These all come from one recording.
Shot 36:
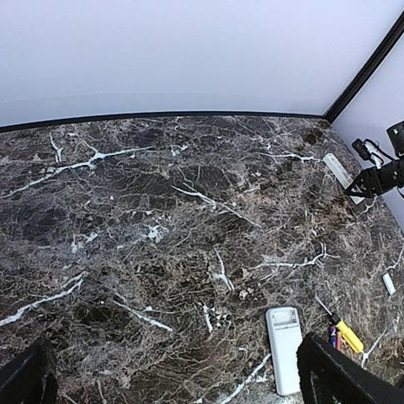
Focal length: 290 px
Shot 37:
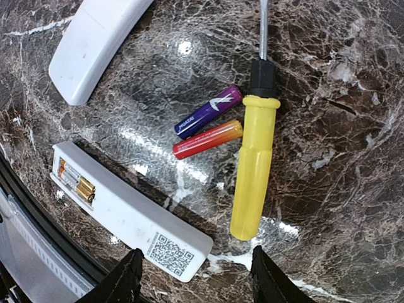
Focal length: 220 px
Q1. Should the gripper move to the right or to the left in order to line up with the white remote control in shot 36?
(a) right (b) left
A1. a

